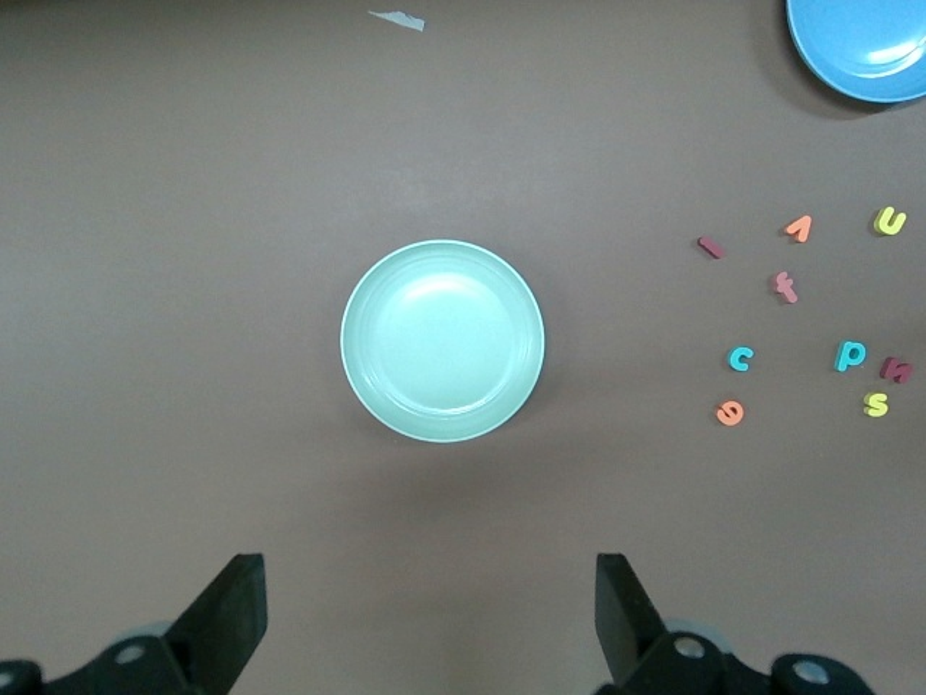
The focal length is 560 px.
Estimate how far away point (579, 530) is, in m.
0.594
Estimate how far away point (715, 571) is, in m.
0.600
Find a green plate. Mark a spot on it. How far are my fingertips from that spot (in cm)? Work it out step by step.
Where the fingertips would meet: at (432, 566), depth ≈ 16.4 cm
Green plate: at (442, 340), depth ≈ 55.9 cm
Ahead = object depth - fingertip depth = 55.9 - 16.4 = 39.5 cm
Right of the fingertips ≈ -1.5 cm
Down from the fingertips ≈ -7.5 cm
Straight-line distance = √(ahead² + right² + down²) = √(39.5² + (-1.5)² + (-7.5)²) = 40.2 cm
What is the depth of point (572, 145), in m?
0.543
